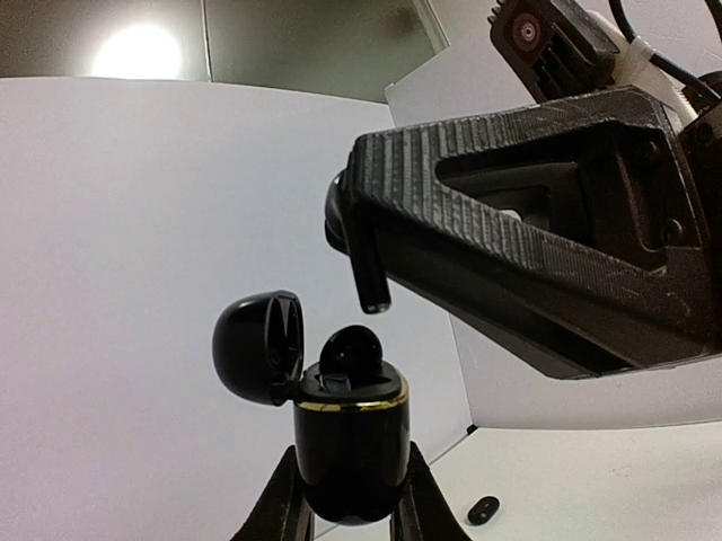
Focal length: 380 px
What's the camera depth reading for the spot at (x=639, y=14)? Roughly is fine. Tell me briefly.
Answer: 49 cm, roughly.
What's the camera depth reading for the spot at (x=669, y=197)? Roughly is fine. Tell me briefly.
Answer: 6 cm from the camera.
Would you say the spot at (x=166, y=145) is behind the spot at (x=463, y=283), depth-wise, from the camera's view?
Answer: Yes.
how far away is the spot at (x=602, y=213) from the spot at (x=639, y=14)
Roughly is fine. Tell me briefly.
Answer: About 82 cm, straight-line.
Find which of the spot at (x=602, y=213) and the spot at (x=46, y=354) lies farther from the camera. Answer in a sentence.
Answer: The farther one is the spot at (x=46, y=354).
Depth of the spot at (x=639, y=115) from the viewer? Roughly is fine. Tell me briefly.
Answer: Around 6 cm.
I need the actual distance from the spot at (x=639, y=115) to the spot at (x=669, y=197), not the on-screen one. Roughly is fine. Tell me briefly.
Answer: Roughly 2 cm.
